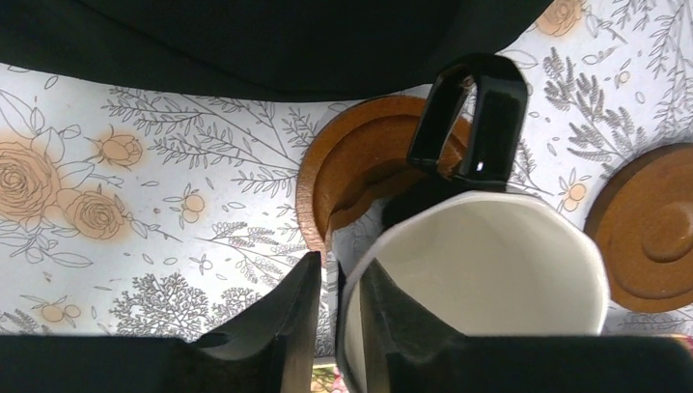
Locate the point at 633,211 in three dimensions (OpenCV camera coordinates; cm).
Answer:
(17.0, 0.9, 24.3)

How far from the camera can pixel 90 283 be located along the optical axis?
0.752 feet

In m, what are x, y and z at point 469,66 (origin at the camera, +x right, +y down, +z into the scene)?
(0.033, -0.035, 0.112)

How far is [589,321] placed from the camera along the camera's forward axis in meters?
0.12

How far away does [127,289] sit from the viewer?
0.23 meters

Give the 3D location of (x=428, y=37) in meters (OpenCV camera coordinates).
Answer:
(0.038, -0.073, 0.192)

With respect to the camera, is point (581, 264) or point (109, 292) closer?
point (581, 264)

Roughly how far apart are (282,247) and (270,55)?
10.4 cm

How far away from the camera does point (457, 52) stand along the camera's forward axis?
196 mm

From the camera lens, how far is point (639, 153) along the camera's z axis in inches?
9.55

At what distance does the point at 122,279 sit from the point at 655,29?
1.059 ft

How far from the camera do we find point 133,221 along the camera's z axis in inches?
8.74

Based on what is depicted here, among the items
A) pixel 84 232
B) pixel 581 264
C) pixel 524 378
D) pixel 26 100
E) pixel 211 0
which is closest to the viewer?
pixel 524 378

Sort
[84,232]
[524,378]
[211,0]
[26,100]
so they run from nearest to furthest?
[524,378] → [211,0] → [26,100] → [84,232]

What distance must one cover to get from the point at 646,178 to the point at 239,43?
0.23 meters

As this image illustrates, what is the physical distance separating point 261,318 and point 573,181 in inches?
8.71

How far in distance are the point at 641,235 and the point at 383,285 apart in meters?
0.22

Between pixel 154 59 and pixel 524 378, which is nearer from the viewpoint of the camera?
pixel 524 378

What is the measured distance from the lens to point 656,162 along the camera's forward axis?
0.768 ft

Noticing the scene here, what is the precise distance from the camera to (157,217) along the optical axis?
0.731 ft

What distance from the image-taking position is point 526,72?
22.2 cm
